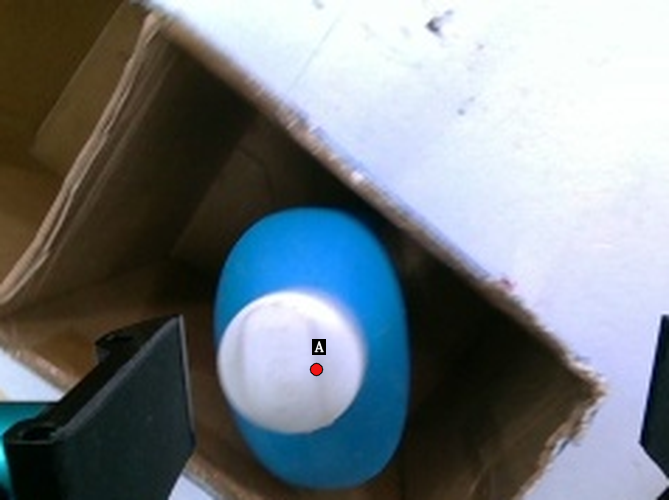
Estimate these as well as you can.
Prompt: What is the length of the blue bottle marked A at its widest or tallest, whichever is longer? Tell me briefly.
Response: The estimate for the length of the blue bottle marked A is 80 millimeters.

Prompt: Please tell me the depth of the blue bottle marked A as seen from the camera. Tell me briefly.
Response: In this image, the depth of the blue bottle marked A is roughly 133 millimeters.

